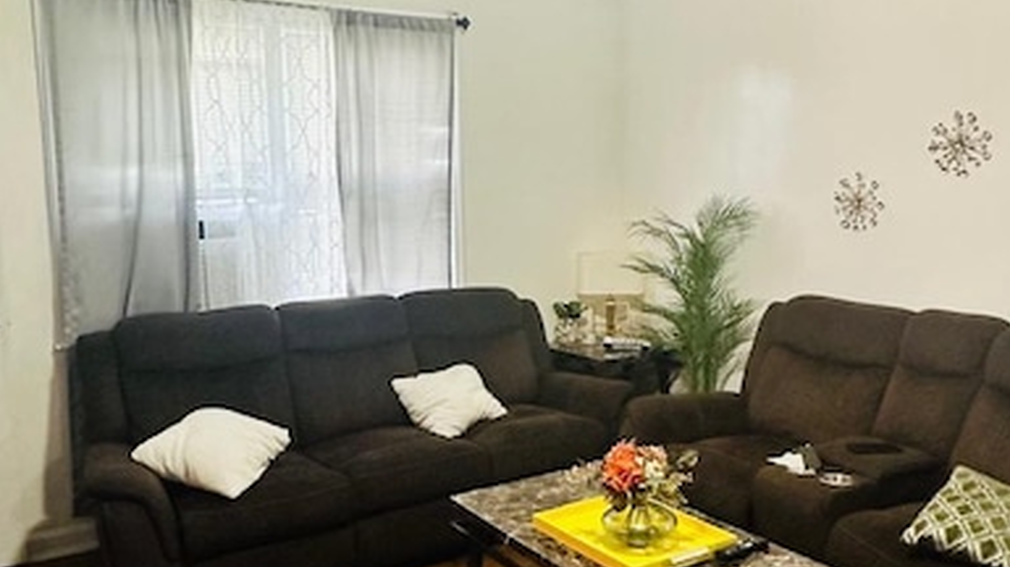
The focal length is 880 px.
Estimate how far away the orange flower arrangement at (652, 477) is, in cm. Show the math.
Opposite edges: (598, 475), (691, 475)
Actual span ≈ 25.5 cm
Span in pixels = 691 − 598 = 93 px
Distance from the camera = focal length × actual span / span in pixels = 880 × 25.5 / 93 = 241.3 cm
